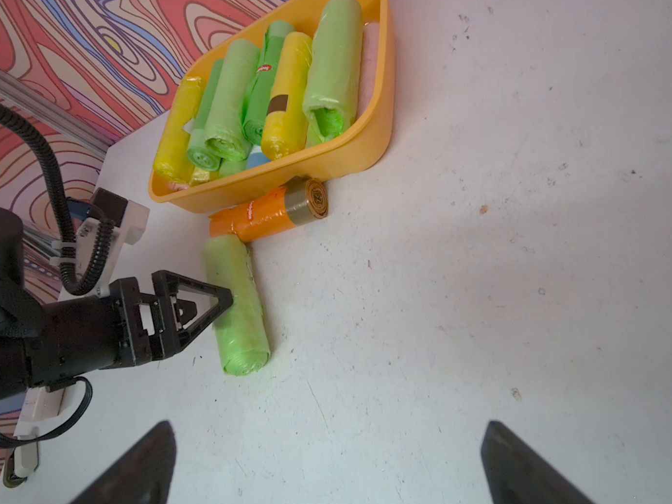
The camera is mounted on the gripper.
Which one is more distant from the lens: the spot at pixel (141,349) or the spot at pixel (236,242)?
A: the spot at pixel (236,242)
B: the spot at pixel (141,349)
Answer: A
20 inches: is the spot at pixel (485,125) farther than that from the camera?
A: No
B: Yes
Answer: A
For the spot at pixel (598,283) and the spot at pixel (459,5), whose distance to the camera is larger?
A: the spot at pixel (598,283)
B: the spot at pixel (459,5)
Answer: B
